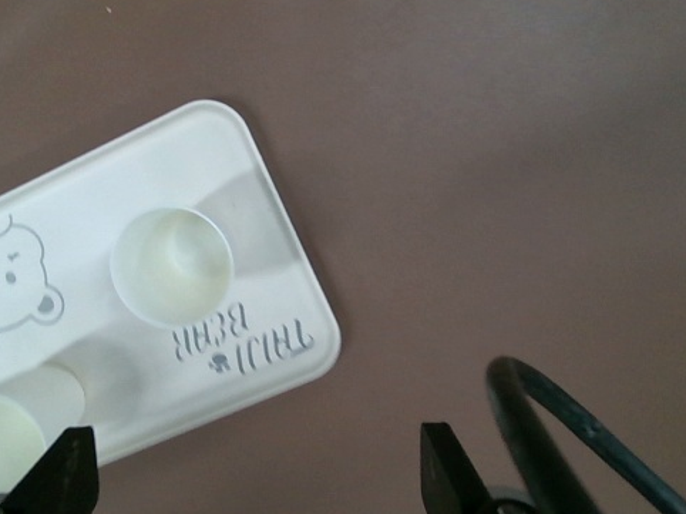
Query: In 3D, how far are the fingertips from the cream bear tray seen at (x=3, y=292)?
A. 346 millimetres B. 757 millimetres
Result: A.
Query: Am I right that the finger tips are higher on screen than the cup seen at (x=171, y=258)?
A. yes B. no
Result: B.
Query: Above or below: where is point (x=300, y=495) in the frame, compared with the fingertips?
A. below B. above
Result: A.
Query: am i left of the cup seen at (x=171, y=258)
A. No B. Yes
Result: A.
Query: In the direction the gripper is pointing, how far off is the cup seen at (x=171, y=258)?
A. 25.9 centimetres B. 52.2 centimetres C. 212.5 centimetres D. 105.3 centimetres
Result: A.
